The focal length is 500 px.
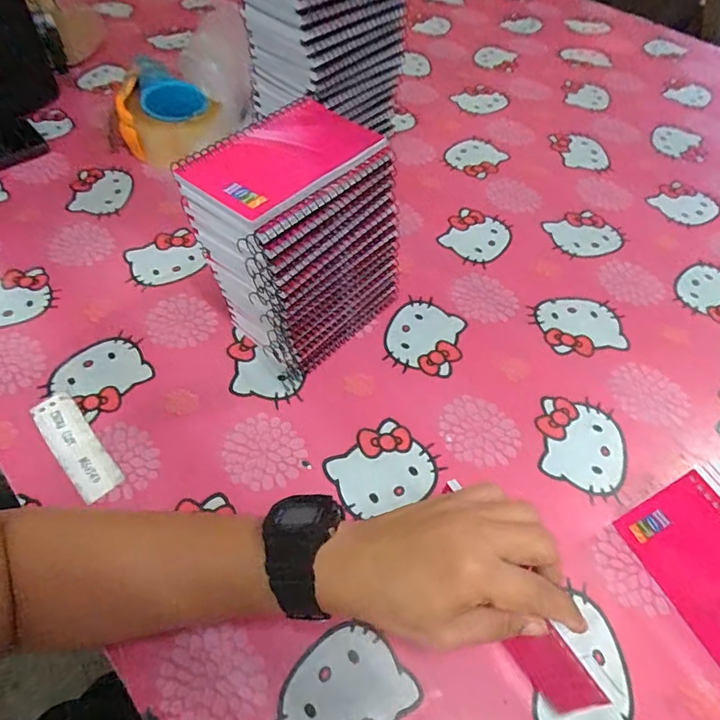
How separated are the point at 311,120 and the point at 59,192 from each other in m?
0.359

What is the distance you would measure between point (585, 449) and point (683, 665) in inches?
6.07

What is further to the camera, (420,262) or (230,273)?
(420,262)

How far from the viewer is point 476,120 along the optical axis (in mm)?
707

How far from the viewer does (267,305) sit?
348 millimetres

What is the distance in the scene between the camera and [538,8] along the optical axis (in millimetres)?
929

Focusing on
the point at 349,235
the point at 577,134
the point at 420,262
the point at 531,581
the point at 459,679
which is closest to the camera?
the point at 531,581

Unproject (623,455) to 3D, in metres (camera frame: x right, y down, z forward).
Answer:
(0.215, 0.078, 0.411)

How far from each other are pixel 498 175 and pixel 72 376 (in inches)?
20.90

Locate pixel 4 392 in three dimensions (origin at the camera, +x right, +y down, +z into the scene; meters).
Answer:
(-0.303, 0.028, 0.430)

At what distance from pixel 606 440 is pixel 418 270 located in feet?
0.783

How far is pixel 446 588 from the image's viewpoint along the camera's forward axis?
0.802ft

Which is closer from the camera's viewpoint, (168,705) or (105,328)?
(168,705)

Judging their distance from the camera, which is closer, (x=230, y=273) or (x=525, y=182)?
(x=230, y=273)

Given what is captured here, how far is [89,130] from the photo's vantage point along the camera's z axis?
2.153ft

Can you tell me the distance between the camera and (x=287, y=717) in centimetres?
30.4

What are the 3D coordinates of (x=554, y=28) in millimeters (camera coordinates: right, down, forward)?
(350, -596, 905)

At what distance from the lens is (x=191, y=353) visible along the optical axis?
456 mm

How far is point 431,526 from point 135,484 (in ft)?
0.787

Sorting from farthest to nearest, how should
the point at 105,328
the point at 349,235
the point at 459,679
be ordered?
the point at 105,328 > the point at 349,235 > the point at 459,679

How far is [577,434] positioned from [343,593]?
0.256m

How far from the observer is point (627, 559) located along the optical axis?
36.4 cm

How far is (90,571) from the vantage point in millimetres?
286
